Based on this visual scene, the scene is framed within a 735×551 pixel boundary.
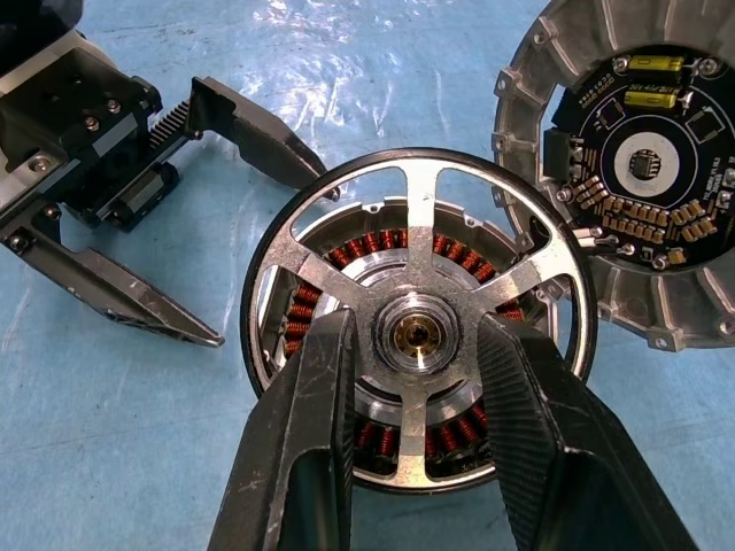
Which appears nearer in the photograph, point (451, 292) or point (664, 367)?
point (451, 292)

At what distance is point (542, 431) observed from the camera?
6.4 cm

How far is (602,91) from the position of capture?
0.370 ft

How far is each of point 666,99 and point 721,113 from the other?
1.1 centimetres

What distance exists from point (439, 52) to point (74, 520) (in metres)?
0.269

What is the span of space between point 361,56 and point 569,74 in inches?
6.36

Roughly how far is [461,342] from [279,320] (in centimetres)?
5.3

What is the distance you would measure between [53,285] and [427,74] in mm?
208

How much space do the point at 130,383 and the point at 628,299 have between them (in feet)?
0.551

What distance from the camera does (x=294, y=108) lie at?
0.229 m

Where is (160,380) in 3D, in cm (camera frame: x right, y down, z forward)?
(-7.5, 3.8, 16.8)

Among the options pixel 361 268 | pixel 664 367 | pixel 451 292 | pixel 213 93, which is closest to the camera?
pixel 451 292

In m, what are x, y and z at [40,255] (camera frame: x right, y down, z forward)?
(-0.107, -0.008, 0.149)

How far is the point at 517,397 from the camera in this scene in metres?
0.073

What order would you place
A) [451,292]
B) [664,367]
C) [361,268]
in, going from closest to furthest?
[451,292] < [361,268] < [664,367]

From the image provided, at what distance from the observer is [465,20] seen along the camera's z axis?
26.6cm

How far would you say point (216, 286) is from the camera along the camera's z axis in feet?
0.603

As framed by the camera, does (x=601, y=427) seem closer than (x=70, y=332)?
Yes

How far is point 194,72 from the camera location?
0.793 feet

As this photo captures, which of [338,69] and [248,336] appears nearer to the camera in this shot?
[248,336]

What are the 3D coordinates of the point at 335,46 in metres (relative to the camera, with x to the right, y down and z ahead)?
(-0.014, -0.131, 0.254)

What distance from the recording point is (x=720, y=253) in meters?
0.102

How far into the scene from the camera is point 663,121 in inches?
4.08
